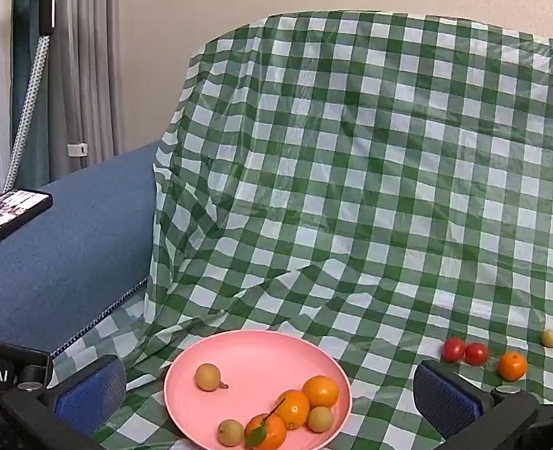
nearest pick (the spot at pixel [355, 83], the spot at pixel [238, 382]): the spot at pixel [238, 382]
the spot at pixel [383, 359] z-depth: 21.2 inches
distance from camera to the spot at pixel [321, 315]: 24.0 inches
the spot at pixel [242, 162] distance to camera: 30.9 inches
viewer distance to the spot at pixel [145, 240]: 23.2 inches
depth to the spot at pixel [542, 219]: 25.7 inches
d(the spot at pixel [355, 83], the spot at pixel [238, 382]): 21.8 inches
